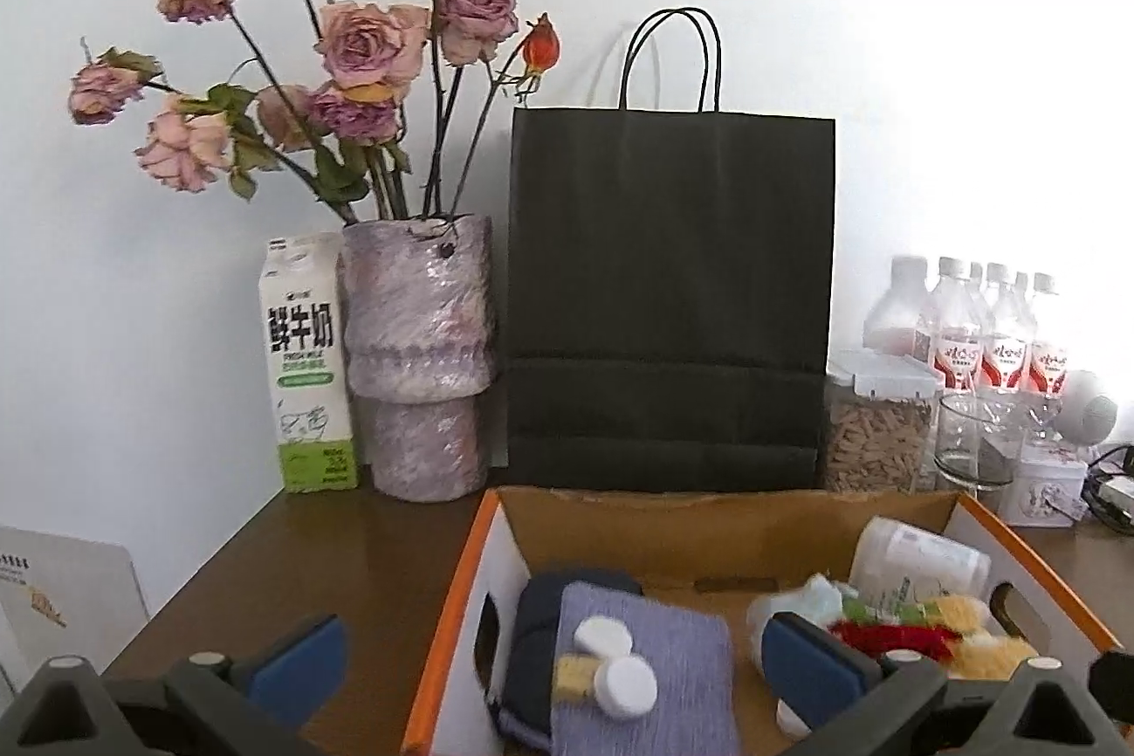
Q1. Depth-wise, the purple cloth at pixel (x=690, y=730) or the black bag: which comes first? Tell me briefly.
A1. Should be the purple cloth.

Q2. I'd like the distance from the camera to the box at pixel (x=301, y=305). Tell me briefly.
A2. Approximately 52.5 centimetres.

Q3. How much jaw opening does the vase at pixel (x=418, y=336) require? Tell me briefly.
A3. Roughly 12.0 centimetres.

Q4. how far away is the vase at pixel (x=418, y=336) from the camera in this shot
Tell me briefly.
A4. Around 49.6 centimetres.

